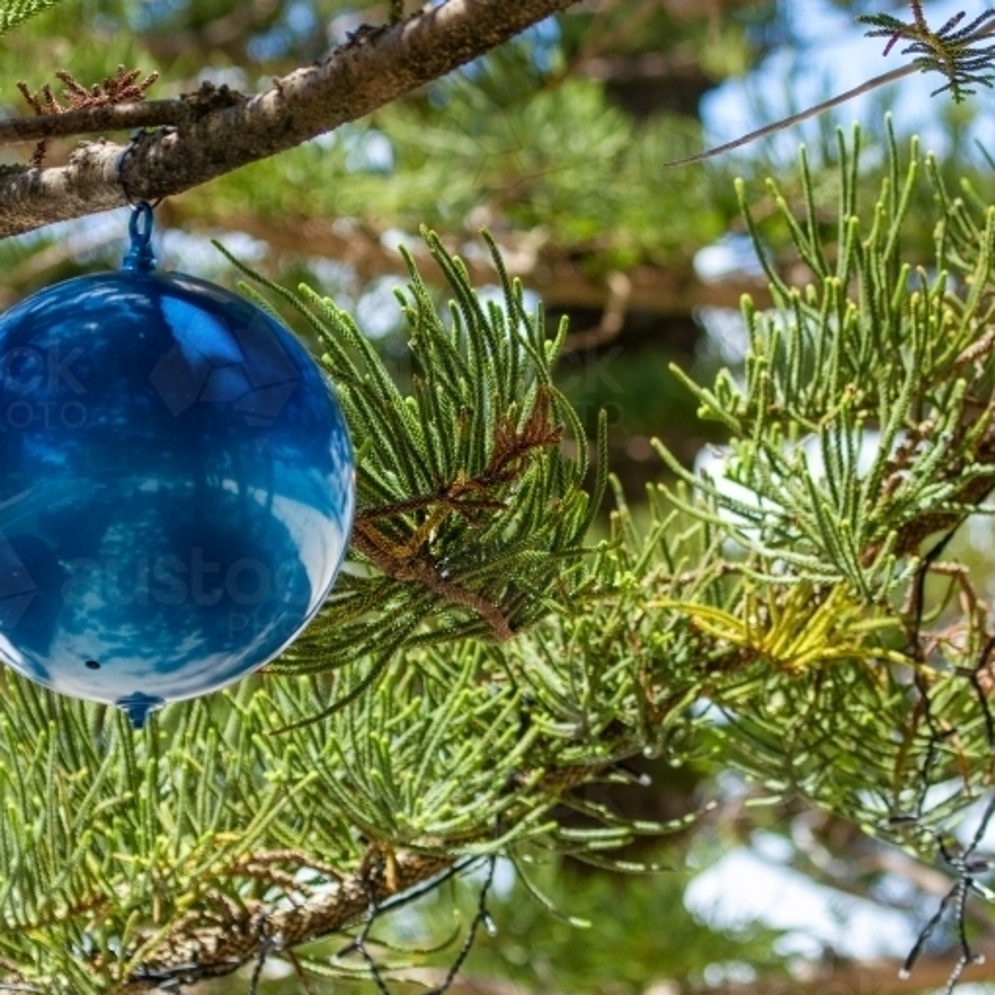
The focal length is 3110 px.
- So is the shiny blue ornament at (137, 484) further from the camera than 10 ft, would you say? Answer in JSON.
- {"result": false}
- Depth reading at point (480, 467)? In feet, please. Answer in JSON.
- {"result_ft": 5.2}
- Compute the depth of point (783, 529) in camera coordinates. In feet, please. Answer in JSON.
- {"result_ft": 5.6}
- Depth reading at point (145, 654)? In feet, please. Answer in JSON.
- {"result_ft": 4.6}
- Where along the depth axis is point (20, 919), counting from the camera? In feet, please. Answer in JSON.
- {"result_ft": 6.0}
